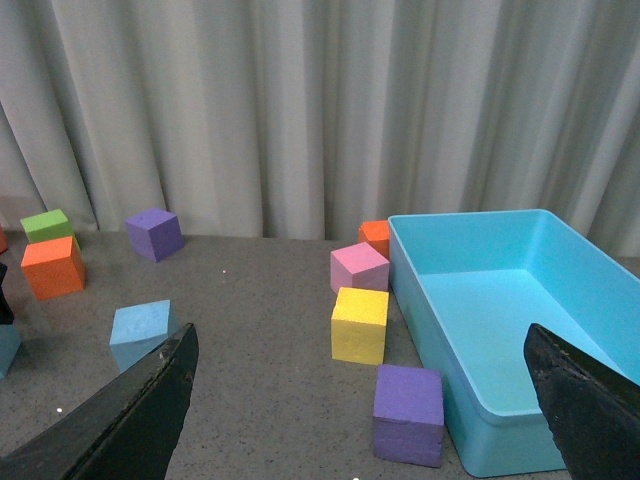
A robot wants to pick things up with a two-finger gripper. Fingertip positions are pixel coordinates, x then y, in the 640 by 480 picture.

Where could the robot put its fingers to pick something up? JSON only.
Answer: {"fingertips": [[25, 285], [84, 253]]}

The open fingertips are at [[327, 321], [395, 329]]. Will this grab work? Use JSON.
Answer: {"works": true}

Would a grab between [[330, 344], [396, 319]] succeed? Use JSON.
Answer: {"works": false, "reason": "blocked"}

